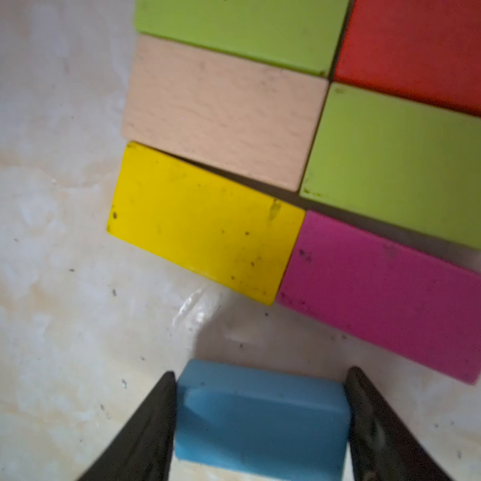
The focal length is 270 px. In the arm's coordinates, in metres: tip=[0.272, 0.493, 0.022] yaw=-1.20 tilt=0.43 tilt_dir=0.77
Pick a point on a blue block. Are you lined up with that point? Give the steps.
Blue block: pixel (261, 415)
Where the gripper would land: (254, 390)
Offset right in the image: about 0.004 m
Offset up in the image: about -0.003 m
Image right, in the arm's axes = (cos(yaw), sin(yaw)) = (cos(-1.20), sin(-1.20)) = (0.362, -0.932)
Image up, in the arm's axes = (-sin(yaw), cos(yaw)) = (0.932, 0.362)
Move = offset right * image right + offset up * image up = 0.004 * (0.362, -0.932) + (-0.003) * (0.932, 0.362) = (-0.001, -0.005) m
New position = tip + move = (0.272, 0.493) + (-0.001, -0.005) = (0.271, 0.488) m
Distance to move = sqrt((-0.001)^2 + (-0.005)^2) = 0.005 m
Lined up (within 0.02 m)? 0.005 < 0.02, so yes
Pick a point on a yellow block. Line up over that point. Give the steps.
Yellow block: pixel (203, 221)
Where the gripper would land: (254, 390)
Offset right in the image: about -0.015 m
Offset up in the image: about 0.055 m
Image right, in the arm's axes = (cos(yaw), sin(yaw)) = (cos(-1.20), sin(-1.20)) = (0.362, -0.932)
Image up, in the arm's axes = (-sin(yaw), cos(yaw)) = (0.932, 0.362)
Move = offset right * image right + offset up * image up = -0.015 * (0.362, -0.932) + 0.055 * (0.932, 0.362) = (0.046, 0.034) m
New position = tip + move = (0.272, 0.493) + (0.046, 0.034) = (0.318, 0.527) m
Distance to move = sqrt(0.046^2 + 0.034^2) = 0.057 m
Lined up to begin with (within 0.02 m)? 0.057 >= 0.02, so no
